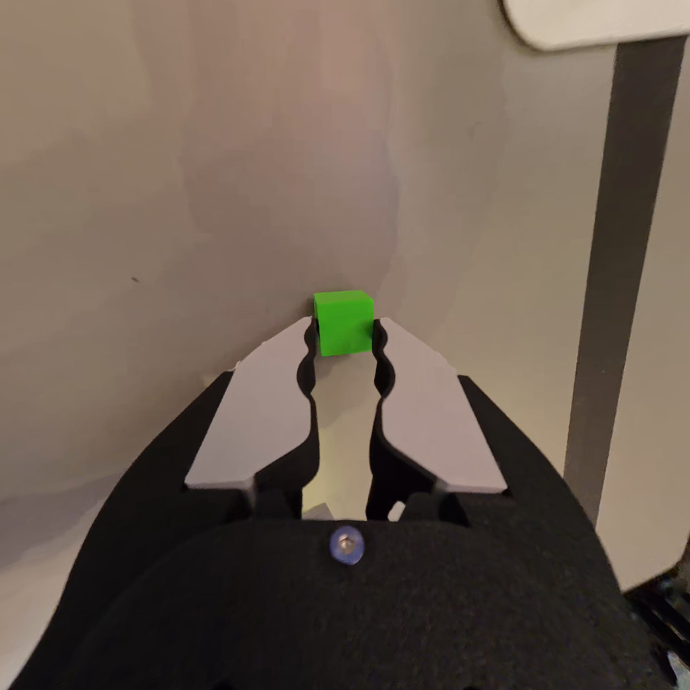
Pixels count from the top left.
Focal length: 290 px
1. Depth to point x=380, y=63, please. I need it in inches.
5.2 inches
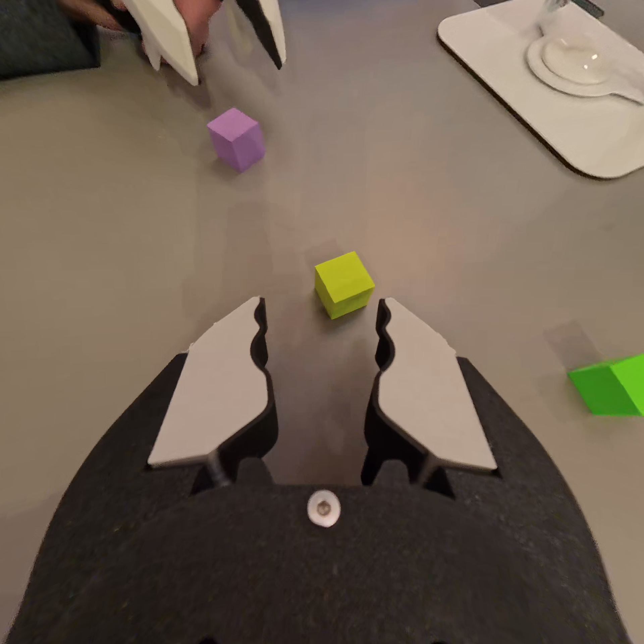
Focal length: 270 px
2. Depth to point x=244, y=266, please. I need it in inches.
7.0 inches
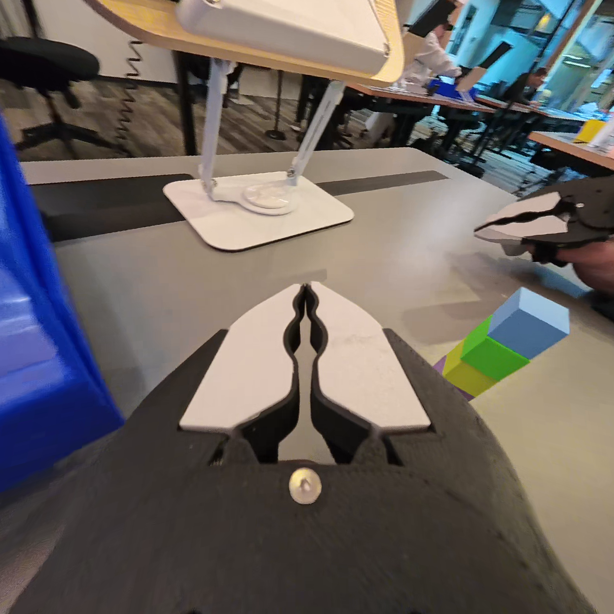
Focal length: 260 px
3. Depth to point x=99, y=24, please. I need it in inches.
109.2 inches
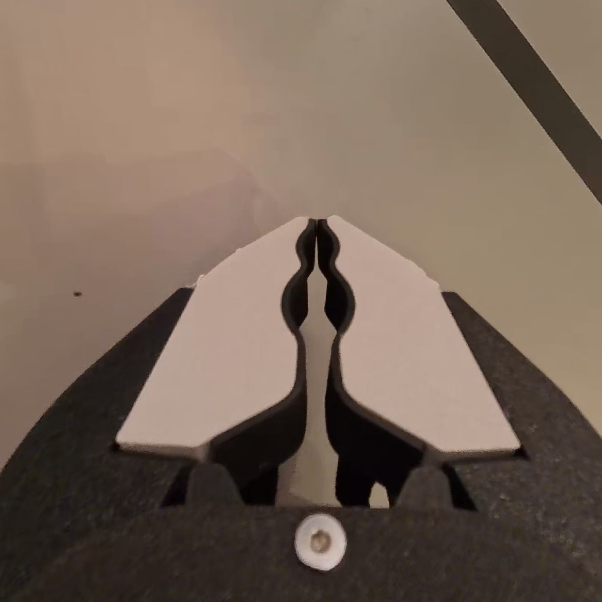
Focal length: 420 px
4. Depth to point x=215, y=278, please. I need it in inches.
3.9 inches
